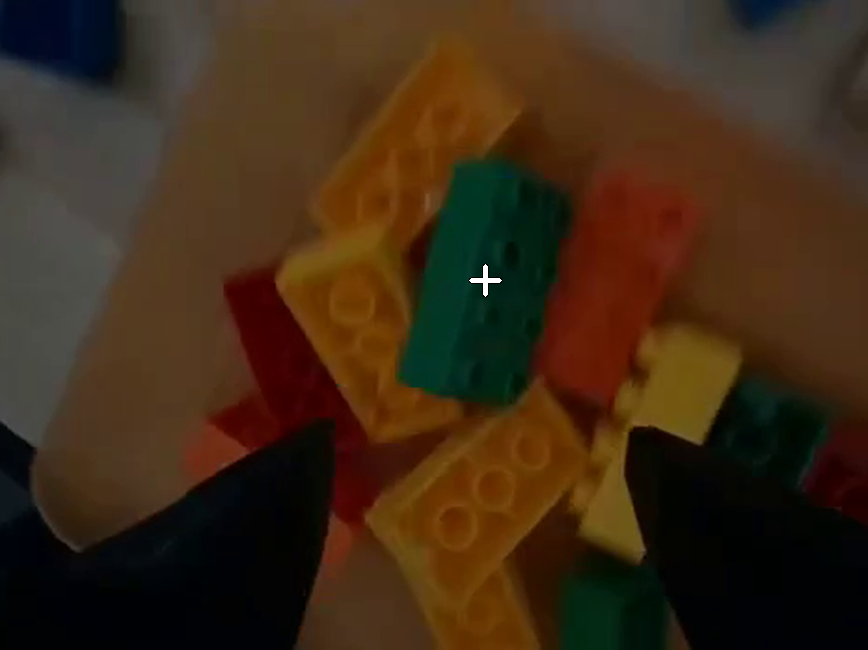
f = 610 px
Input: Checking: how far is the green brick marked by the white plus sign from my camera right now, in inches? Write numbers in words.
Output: six inches
